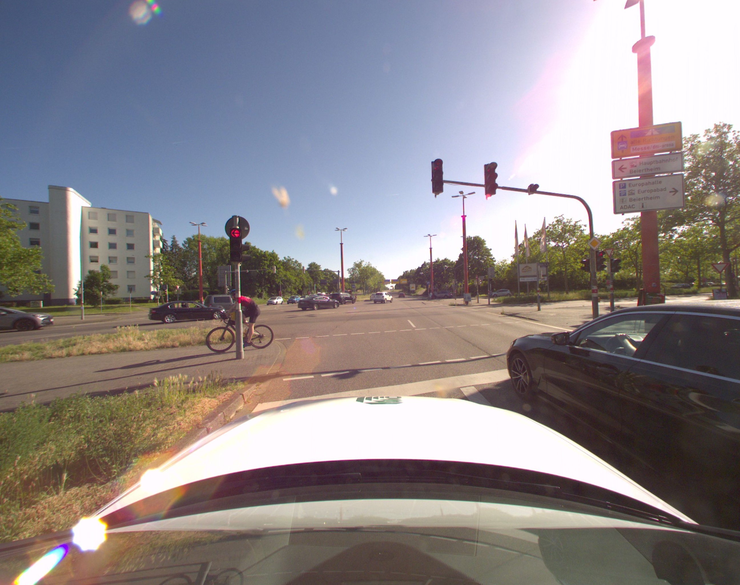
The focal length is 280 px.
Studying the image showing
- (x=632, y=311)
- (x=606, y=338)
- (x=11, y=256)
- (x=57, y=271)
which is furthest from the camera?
(x=57, y=271)

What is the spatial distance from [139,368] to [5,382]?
2.15 m

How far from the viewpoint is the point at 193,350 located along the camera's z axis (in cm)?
807

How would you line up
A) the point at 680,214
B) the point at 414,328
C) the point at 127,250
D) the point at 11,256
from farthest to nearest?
the point at 127,250 > the point at 11,256 > the point at 680,214 > the point at 414,328

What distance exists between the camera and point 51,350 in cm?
809

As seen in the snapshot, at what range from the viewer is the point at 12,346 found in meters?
10.0

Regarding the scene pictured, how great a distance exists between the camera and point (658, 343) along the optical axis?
215 cm

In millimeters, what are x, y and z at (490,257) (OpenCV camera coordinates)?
(28121, -8078, 67798)

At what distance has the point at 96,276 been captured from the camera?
142 ft

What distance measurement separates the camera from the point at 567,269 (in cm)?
3709

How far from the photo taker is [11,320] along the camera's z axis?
53.2 ft

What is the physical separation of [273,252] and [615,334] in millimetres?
69655

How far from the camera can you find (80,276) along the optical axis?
5094 centimetres

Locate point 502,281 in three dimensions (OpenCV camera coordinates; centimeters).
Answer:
(3102, -227, 6721)

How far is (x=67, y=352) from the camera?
806 cm

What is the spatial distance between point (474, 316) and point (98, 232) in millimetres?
70553

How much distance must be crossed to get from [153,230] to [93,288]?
19.9 meters

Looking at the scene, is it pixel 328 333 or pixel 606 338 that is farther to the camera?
pixel 328 333

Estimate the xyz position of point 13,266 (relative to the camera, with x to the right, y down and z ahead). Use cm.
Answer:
(-4701, -310, 3598)

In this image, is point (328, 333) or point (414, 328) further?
point (414, 328)

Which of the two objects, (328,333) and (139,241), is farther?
(139,241)

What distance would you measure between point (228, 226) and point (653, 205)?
1349cm

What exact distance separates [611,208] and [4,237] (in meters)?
61.4
